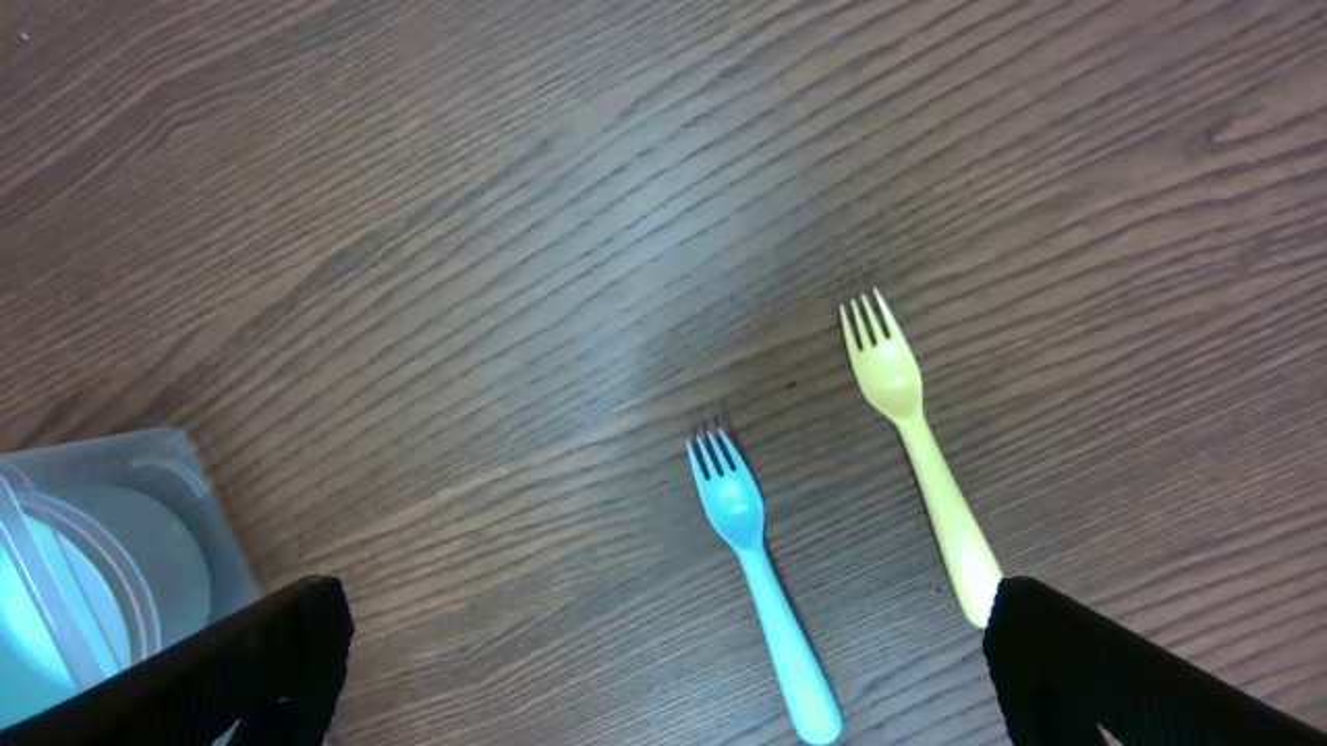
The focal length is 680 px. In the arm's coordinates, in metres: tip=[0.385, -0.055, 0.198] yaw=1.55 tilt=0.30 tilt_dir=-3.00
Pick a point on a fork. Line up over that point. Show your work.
Fork: pixel (726, 483)
Where the gripper would land: (683, 388)
Offset right in the image ≈ 0.020 m
Offset up in the image ≈ -0.041 m
Image right, in the arm's axes = (cos(yaw), sin(yaw)) = (cos(1.55), sin(1.55)) = (0.021, 1.000)
Image up, in the arm's axes = (-sin(yaw), cos(yaw)) = (-1.000, 0.021)
Move = offset right * image right + offset up * image up = 0.020 * (0.021, 1.000) + (-0.041) * (-1.000, 0.021) = (0.041, 0.019) m
Goal = tip + move = (0.385, -0.055) + (0.041, 0.019) = (0.426, -0.036) m
Length of the move = sqrt(0.041^2 + 0.019^2) = 0.045 m
Lined up to begin with (within 0.02 m)? 0.045 >= 0.02, so no
